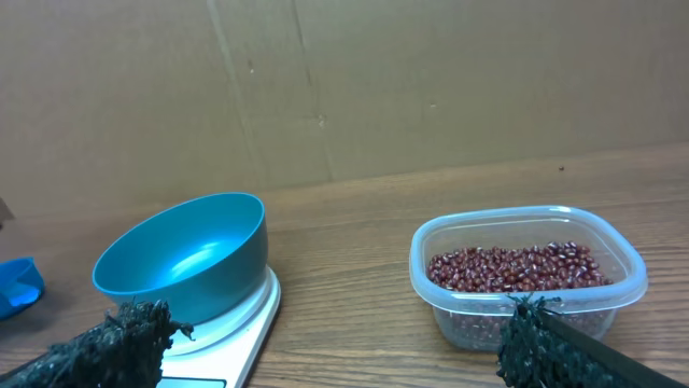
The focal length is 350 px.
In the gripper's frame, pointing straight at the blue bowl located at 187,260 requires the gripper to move down.
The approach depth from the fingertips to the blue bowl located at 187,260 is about 26.4 centimeters.
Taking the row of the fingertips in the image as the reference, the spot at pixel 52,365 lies below it.
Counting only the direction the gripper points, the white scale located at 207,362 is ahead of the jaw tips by 14.0 centimeters.
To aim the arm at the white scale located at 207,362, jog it 11.7 centimeters left and 18.7 centimeters down.
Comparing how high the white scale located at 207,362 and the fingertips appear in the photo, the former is lower.
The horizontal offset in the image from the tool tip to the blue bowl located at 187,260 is 18.1 centimeters left.
